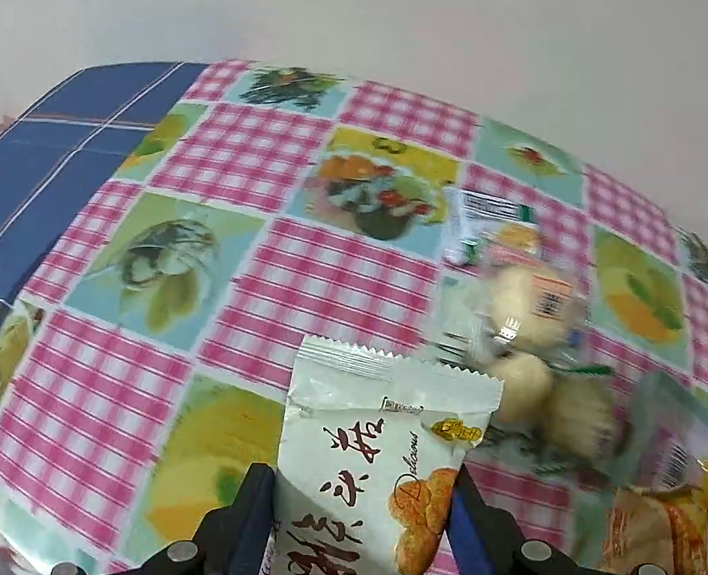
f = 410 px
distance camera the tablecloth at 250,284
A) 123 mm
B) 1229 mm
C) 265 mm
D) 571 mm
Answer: C) 265 mm
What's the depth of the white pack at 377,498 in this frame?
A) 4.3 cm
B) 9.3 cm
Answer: B) 9.3 cm
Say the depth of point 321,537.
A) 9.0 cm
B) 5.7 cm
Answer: A) 9.0 cm
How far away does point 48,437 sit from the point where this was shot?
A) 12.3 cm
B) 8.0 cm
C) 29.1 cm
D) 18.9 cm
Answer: D) 18.9 cm
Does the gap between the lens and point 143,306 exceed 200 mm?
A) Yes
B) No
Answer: A) Yes
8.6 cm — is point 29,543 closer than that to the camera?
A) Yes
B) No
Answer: B) No
